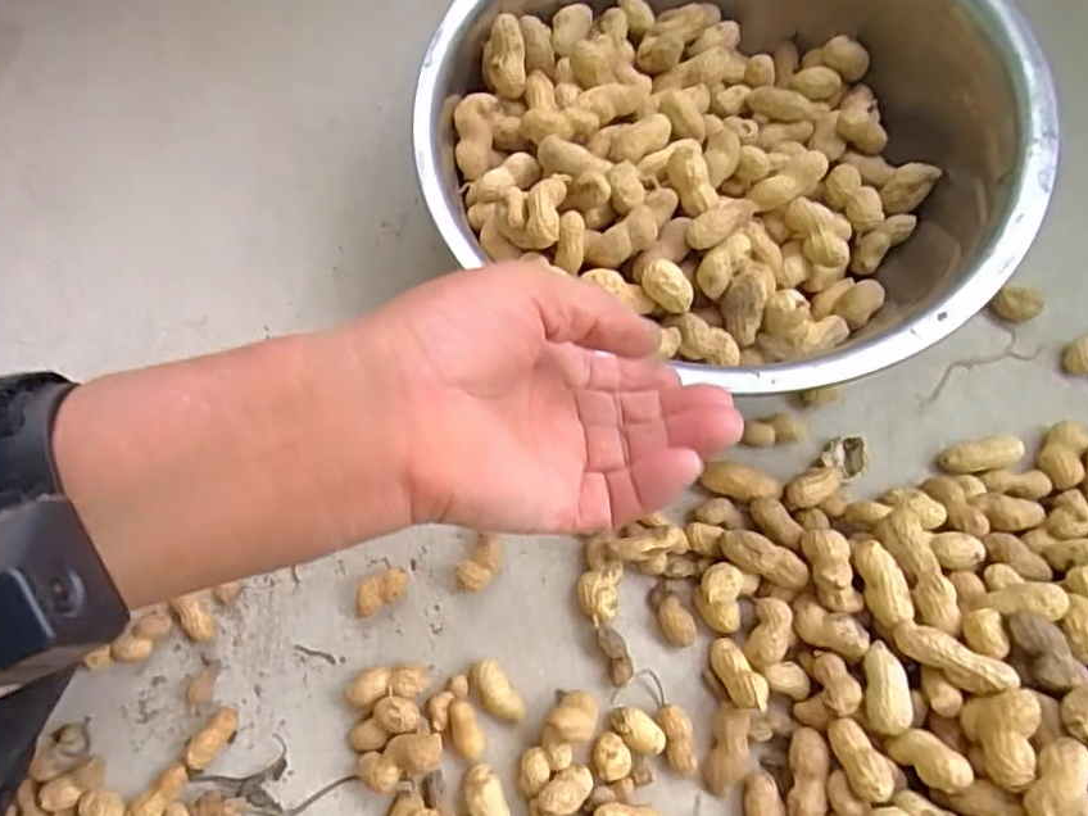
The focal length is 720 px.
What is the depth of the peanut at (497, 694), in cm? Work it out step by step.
Endpoints: (476, 661), (515, 723)
Physical size ≈ 3.2 cm
Size in pixels = √((515 - 476)² + (723 - 661)²) = 73 px
Distance from the camera = focal length × physical size / size in pixels = 720 × 3.2 / 73 = 31.6 cm
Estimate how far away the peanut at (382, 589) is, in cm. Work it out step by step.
Endpoints: (355, 604), (408, 574)
Physical size ≈ 2.8 cm
Size in pixels = √((408 - 355)² + (604 - 574)²) = 61 px
Distance from the camera = focal length × physical size / size in pixels = 720 × 2.8 / 61 = 33.0 cm
